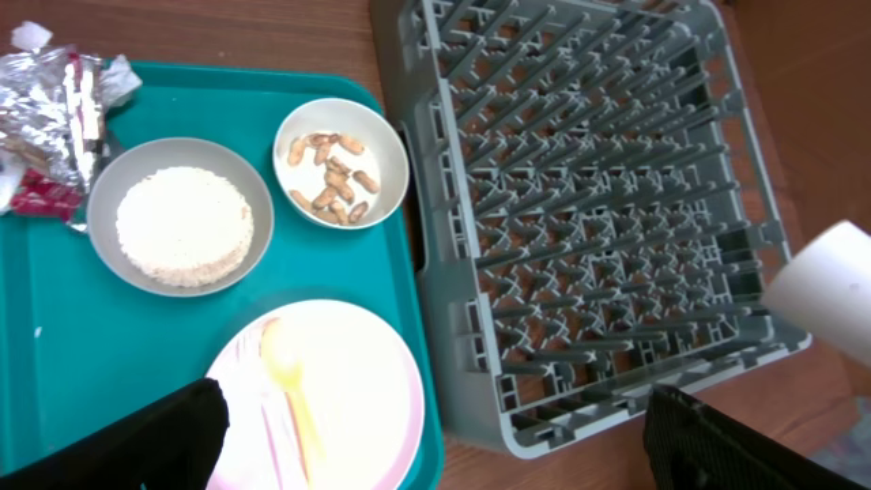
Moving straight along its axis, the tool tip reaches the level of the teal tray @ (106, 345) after 18.6 centimetres.
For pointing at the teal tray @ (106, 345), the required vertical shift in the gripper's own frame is down.
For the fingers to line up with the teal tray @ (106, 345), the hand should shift 24.3 centimetres to the left.
